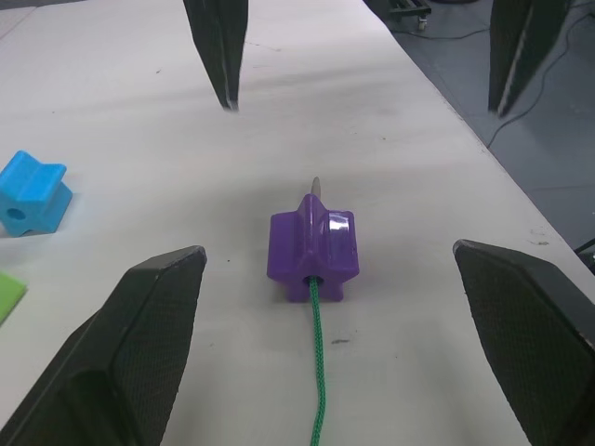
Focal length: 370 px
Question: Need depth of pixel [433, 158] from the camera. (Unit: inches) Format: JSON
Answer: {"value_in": 7.7}

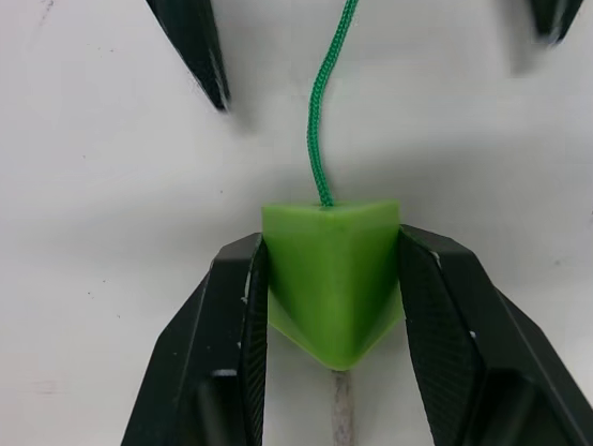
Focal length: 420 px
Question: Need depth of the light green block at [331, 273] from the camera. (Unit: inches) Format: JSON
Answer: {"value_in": 3.2}

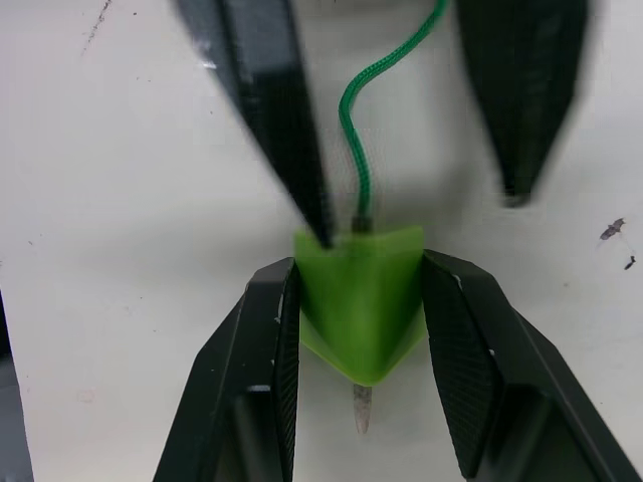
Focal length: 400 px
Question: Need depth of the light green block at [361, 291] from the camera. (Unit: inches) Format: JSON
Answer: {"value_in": 3.4}

